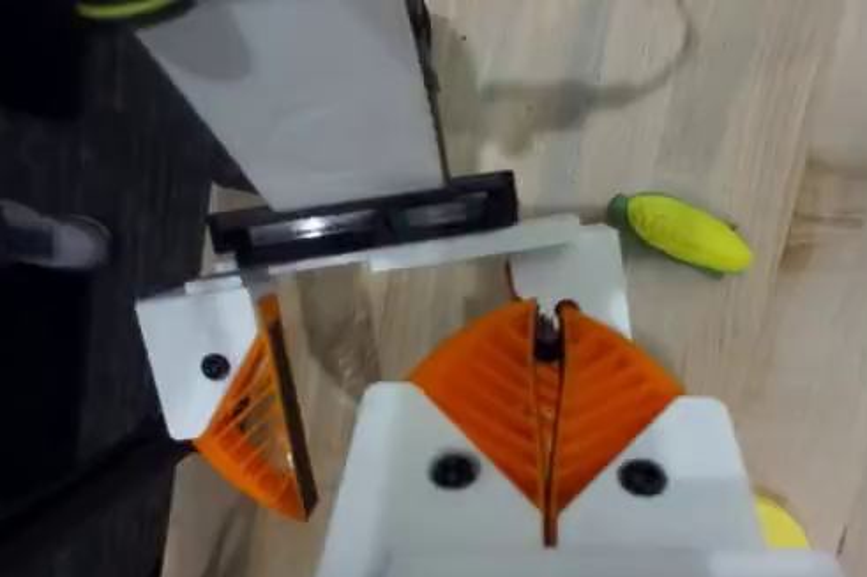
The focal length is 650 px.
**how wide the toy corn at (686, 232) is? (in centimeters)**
3.4 cm

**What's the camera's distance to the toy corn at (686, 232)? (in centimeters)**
38.0 cm

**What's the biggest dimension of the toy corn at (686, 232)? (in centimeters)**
9.4 cm

